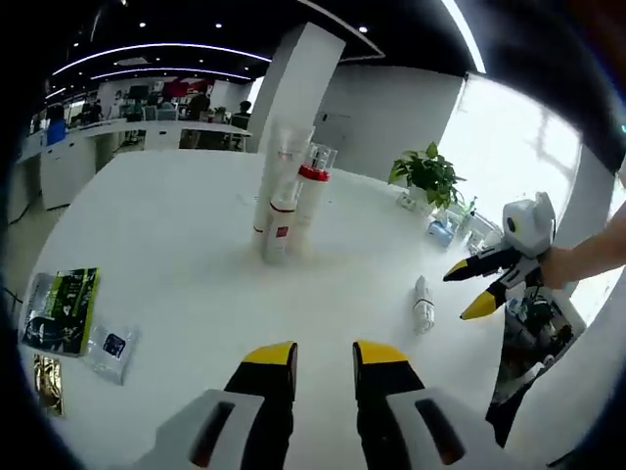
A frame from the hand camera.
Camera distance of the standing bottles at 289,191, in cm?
around 24.1 cm
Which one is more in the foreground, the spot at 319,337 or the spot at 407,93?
the spot at 319,337
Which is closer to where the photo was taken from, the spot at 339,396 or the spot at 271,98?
the spot at 339,396
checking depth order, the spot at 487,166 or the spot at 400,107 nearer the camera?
the spot at 487,166
